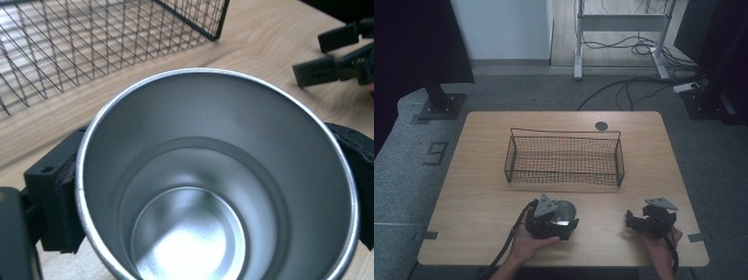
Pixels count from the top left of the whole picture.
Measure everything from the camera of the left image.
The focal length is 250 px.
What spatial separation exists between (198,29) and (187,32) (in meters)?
0.015

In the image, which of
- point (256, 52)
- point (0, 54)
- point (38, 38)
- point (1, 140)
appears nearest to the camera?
point (1, 140)

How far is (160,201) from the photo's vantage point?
116 mm

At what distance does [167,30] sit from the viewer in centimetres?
28.8

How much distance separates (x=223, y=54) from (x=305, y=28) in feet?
0.506

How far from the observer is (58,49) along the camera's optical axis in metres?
0.238

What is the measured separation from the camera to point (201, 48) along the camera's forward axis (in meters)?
0.275

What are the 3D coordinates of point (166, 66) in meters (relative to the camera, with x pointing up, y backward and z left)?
(0.073, -0.248, 0.020)

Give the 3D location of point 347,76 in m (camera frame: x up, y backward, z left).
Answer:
(0.054, -0.209, -0.137)

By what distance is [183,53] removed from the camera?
266 millimetres

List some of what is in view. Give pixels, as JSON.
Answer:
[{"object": "empty metal cup", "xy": [215, 175]}]

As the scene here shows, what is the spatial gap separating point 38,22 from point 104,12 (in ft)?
0.232

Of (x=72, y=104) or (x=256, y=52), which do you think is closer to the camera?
(x=72, y=104)

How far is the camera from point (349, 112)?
24.2 centimetres

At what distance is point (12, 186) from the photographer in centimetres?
15.7

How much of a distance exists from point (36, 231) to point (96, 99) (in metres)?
0.156

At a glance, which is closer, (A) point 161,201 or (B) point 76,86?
(A) point 161,201

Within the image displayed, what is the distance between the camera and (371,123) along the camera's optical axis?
236 millimetres
